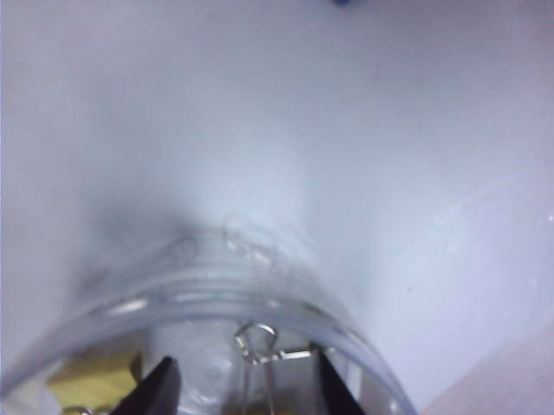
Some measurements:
* **measured fingertip distance to the yellow clip at pixel [87, 376] (m):** 0.05
